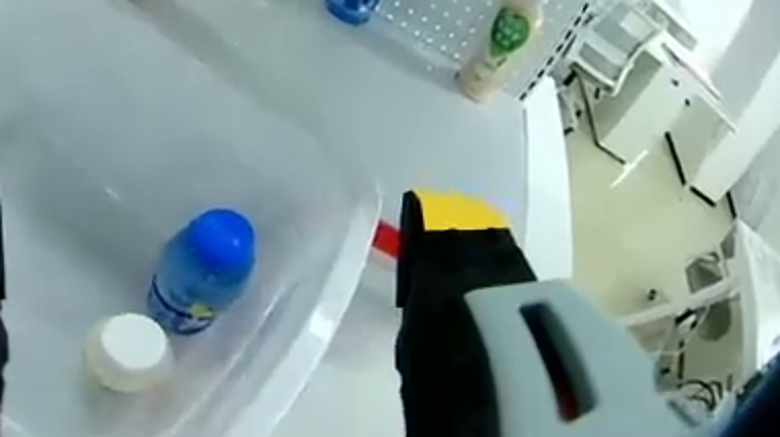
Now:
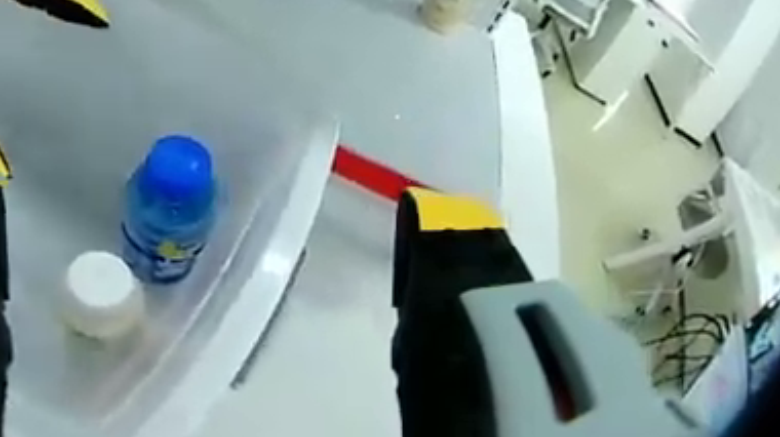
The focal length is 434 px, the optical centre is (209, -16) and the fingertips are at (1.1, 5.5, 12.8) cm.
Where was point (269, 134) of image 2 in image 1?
[307, 199]
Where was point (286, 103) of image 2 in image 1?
[326, 169]
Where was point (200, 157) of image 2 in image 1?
[242, 229]
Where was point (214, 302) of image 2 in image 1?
[245, 368]
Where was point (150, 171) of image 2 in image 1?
[189, 235]
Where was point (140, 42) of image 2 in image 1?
[186, 103]
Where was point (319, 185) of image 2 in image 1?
[359, 262]
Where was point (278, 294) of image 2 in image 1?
[310, 368]
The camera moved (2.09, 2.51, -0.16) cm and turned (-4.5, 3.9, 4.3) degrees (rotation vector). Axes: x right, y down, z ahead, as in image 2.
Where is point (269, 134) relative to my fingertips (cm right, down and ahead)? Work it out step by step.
Match in image 1: (307, 199)
Lens distortion: too large to triangulate
Estimated depth ≈ 30.7 cm
Right of the camera ≈ 4.5 cm
Down from the camera ≈ 11.2 cm
From the fingertips = (right, down, depth) - fingertips = (4.5, 11.2, 30.7) - (1.1, 5.5, 12.8) = (3.4, 5.7, 17.9) cm
If I closed now, would that point be between the fingertips? no
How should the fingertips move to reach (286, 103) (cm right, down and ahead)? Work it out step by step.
Match in image 1: (326, 169)
Lens distortion: too large to triangulate
Estimated depth ≈ 29.5 cm
Right of the camera ≈ 5.4 cm
Down from the camera ≈ 8.4 cm
From the fingertips = (right, down, depth) - fingertips = (5.4, 8.4, 29.5) - (1.1, 5.5, 12.8) = (4.3, 2.9, 16.7) cm
If I closed now, would that point be between the fingertips? no
